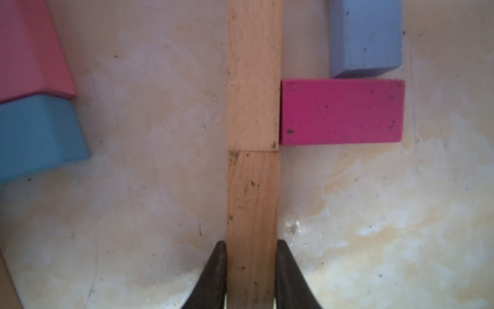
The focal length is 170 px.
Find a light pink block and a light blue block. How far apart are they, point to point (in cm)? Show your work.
Light pink block: at (332, 111), depth ≈ 8.2 cm
Light blue block: at (366, 28), depth ≈ 8.0 cm
Gap across the image ≈ 3.8 cm
Depth gap = 8.2 − 8.0 = 0.2 cm
Distance = √(gap across the image² + depth gap²) = √(3.8² + 0.2²) = 3.8 cm
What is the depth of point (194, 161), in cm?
9.3
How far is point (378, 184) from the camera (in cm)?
10.2
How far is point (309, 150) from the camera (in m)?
0.097
